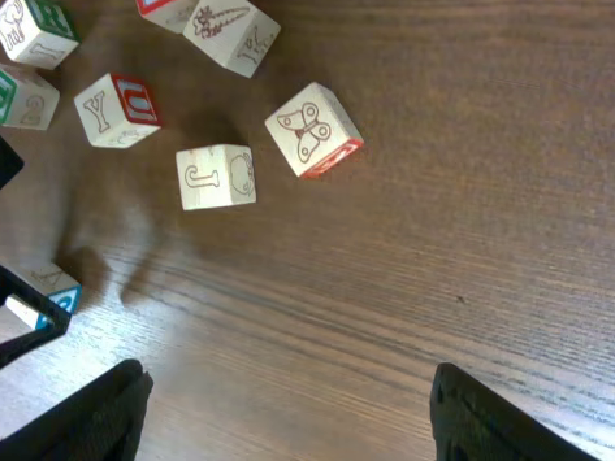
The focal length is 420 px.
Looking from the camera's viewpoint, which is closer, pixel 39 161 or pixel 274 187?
pixel 274 187

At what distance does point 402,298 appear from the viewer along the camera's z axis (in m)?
0.214

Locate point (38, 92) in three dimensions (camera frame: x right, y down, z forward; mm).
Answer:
(-174, -89, 262)

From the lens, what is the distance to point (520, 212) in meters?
0.192

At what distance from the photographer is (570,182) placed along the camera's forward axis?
0.184 meters

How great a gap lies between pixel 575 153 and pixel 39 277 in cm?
31.6

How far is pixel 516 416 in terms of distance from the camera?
70mm

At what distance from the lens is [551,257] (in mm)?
190

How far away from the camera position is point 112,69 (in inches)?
10.15

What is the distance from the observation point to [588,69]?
0.177 m

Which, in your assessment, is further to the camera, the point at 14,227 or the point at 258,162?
the point at 14,227

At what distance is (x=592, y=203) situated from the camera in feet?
0.598

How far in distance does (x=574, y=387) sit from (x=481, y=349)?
40mm

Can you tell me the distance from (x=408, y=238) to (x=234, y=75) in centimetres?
12.8

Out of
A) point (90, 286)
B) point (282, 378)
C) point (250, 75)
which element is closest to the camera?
point (250, 75)

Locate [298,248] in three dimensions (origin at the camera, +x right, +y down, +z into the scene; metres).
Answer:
(-0.005, 0.010, 0.230)

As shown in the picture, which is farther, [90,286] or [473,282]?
[90,286]

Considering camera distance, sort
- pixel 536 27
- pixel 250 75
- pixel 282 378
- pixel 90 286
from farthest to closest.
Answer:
pixel 90 286
pixel 282 378
pixel 250 75
pixel 536 27

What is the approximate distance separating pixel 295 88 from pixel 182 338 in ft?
0.548

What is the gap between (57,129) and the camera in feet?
0.920

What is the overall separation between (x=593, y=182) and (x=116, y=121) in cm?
23.1

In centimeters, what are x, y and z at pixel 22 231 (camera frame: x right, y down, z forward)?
(-21.5, 0.1, 30.5)

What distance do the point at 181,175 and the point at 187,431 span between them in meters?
0.172
